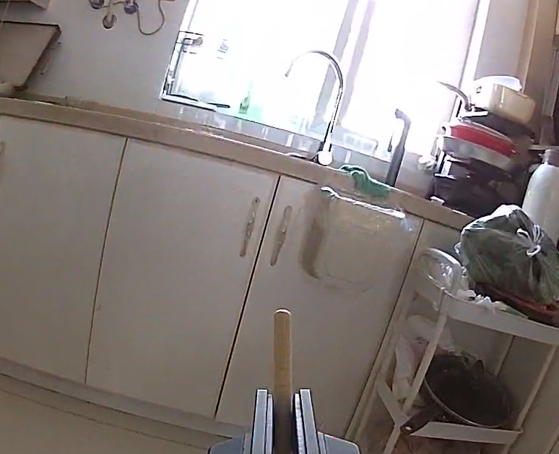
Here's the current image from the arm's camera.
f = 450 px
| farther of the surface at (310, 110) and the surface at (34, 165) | the surface at (310, 110) |
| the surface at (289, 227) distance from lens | 1040mm |
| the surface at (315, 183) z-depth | 1031mm |
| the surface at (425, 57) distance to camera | 1609mm |
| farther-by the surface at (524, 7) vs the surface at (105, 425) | 470mm |
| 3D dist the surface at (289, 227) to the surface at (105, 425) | 719mm |
